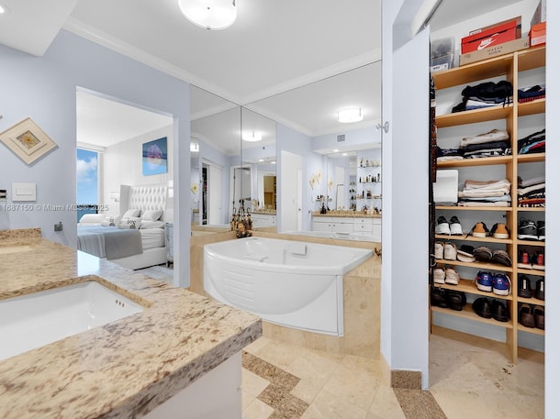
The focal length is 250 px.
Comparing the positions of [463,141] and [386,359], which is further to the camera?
[463,141]

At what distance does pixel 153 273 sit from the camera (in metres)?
3.79

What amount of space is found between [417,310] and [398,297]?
0.41 feet

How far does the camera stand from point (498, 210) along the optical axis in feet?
5.84

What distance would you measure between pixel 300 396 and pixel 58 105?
8.74 ft

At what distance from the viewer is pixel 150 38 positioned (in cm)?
219

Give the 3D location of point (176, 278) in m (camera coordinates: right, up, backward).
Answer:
(-1.12, -0.75, -2.74)

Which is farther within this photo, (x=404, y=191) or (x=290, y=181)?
(x=290, y=181)

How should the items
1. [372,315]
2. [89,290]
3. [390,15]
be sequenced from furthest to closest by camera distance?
1. [372,315]
2. [390,15]
3. [89,290]

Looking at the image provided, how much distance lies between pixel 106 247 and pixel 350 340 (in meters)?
3.39

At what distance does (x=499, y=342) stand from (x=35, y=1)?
146 inches

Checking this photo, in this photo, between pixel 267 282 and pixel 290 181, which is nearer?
pixel 267 282

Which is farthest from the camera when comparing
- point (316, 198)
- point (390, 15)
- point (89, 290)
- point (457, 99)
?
point (316, 198)

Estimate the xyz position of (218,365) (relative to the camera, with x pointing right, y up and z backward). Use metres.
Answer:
(-0.11, -0.27, -0.44)

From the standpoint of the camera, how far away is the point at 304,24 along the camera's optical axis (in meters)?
1.99

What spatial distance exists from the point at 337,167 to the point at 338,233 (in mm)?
705

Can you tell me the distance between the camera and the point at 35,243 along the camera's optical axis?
5.23 feet

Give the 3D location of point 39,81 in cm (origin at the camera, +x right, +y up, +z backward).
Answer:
(-177, 94, -186)

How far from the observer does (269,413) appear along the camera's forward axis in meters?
1.30

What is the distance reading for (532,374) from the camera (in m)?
1.56

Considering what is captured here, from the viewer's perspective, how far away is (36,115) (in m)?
1.86

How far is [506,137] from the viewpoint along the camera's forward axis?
1.73 metres

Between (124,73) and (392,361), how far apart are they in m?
3.12
